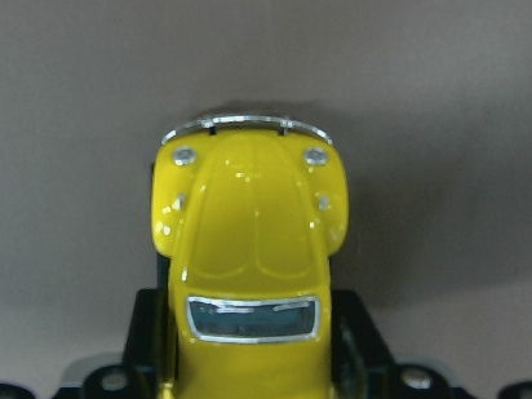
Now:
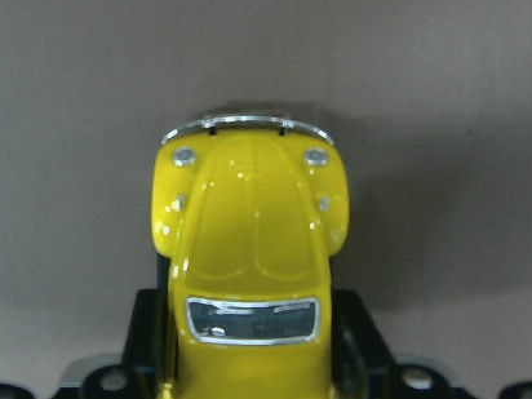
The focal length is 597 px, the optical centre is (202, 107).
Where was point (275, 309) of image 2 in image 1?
moved
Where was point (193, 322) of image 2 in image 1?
moved
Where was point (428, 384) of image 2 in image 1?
on the gripper
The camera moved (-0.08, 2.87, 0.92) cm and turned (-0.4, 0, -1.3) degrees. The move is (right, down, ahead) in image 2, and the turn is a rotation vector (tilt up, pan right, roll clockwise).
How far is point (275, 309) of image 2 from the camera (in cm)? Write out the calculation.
Same point in image 1: it moved, so can't triangulate
Estimated depth ≈ 13.4 cm
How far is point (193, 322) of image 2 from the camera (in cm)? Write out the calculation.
Same point in image 1: it moved, so can't triangulate
Estimated depth ≈ 13.4 cm
